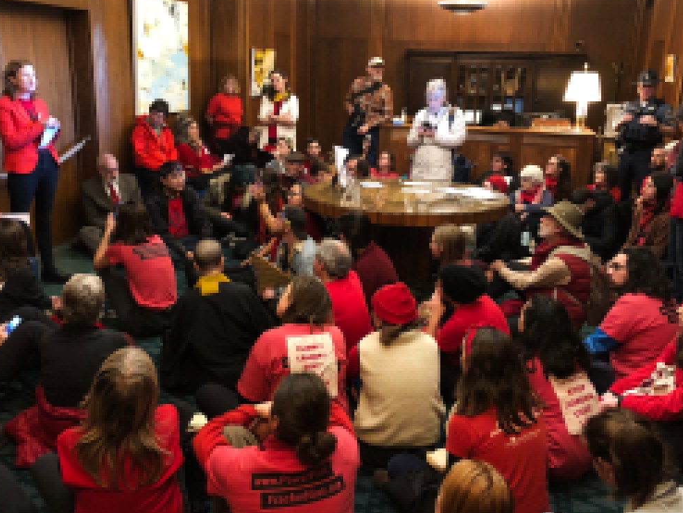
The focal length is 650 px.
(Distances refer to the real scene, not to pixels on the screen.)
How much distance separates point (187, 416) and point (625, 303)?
6.45ft

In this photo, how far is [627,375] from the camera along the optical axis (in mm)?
2920

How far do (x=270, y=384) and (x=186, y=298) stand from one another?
2.61 feet

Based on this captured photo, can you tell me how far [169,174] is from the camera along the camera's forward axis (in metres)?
4.89

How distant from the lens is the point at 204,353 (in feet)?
9.79

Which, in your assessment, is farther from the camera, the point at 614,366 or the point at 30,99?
the point at 30,99

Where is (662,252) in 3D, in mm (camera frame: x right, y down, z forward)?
(2237, -29, 4508)

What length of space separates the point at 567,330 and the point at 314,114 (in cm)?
768

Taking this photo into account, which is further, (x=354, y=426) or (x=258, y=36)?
(x=258, y=36)

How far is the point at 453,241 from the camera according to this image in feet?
11.8

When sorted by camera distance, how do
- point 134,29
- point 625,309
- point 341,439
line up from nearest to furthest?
point 341,439, point 625,309, point 134,29

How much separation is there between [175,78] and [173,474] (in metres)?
5.67

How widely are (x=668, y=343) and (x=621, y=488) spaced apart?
4.45ft

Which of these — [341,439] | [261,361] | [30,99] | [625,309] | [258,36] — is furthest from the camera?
[258,36]

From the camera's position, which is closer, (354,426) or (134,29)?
(354,426)

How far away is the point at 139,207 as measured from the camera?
3643 millimetres

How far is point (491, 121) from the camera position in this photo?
26.5 feet

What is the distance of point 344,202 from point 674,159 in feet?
8.33

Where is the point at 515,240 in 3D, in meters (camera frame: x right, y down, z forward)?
(1.24, -0.11, 4.60)

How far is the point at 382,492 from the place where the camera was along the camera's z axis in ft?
8.32

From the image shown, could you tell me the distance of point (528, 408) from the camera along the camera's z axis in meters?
1.96

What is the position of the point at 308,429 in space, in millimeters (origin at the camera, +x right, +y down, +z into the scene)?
(-83, 438, 1639)

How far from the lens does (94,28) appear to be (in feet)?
18.6
